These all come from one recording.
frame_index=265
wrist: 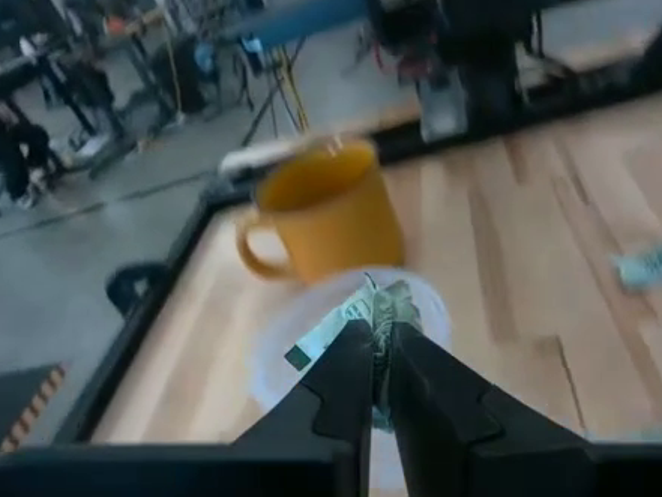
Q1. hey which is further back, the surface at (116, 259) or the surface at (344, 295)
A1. The surface at (116, 259).

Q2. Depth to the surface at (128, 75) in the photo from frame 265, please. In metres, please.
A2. 3.924 metres.

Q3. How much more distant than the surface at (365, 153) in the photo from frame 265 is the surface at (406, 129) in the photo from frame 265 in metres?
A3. 0.167 metres.

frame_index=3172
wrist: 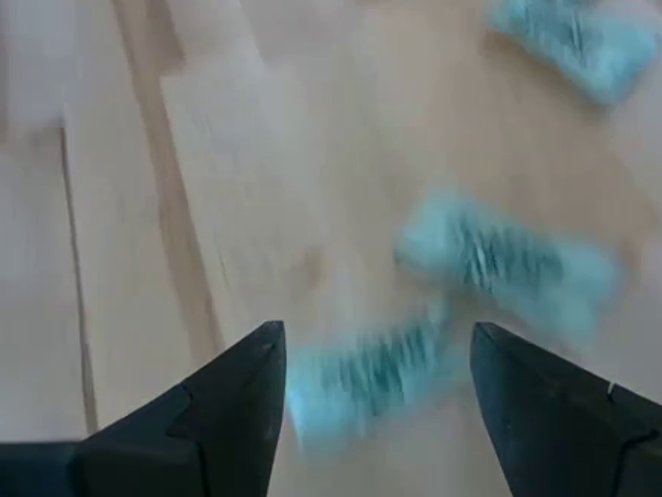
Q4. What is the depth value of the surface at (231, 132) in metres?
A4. 0.183 metres.

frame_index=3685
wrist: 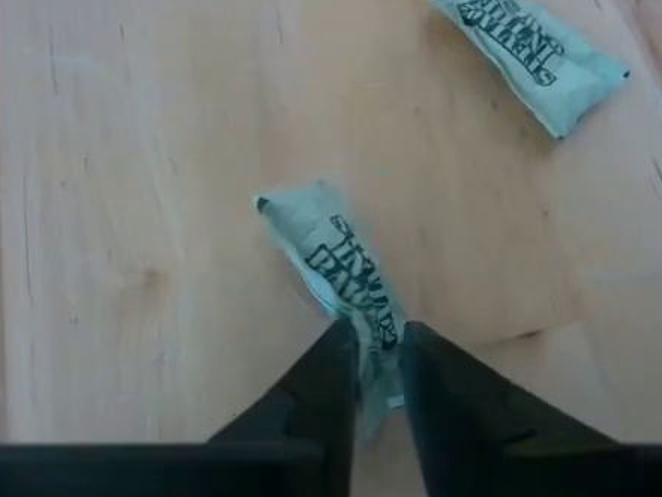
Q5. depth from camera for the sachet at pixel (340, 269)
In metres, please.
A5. 0.101 metres.

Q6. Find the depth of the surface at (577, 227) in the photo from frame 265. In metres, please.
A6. 0.368 metres.

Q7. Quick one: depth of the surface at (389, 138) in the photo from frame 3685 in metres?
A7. 0.127 metres.

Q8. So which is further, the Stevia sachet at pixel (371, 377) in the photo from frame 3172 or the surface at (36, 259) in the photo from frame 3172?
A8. The surface at (36, 259) in the photo from frame 3172.

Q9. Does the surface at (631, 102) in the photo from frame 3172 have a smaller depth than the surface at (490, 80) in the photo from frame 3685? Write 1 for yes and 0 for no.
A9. 0

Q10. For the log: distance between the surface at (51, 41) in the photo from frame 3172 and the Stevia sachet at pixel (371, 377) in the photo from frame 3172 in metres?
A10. 0.219 metres.

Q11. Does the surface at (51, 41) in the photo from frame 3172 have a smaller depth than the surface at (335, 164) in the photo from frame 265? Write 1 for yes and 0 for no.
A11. 1

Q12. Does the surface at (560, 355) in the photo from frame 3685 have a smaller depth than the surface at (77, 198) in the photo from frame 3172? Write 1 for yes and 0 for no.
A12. 1

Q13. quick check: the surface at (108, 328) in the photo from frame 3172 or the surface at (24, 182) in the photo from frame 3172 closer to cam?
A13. The surface at (108, 328) in the photo from frame 3172.

